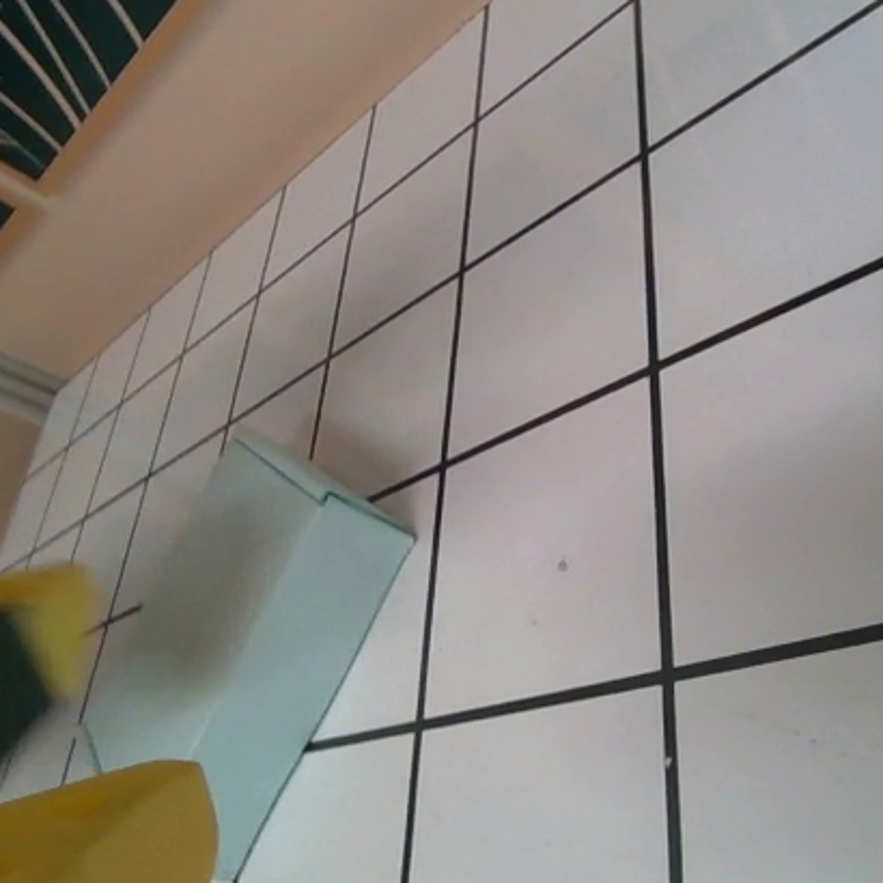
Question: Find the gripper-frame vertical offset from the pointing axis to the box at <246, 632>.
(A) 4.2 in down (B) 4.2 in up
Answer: A

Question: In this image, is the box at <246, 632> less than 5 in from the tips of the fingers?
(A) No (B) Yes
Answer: A

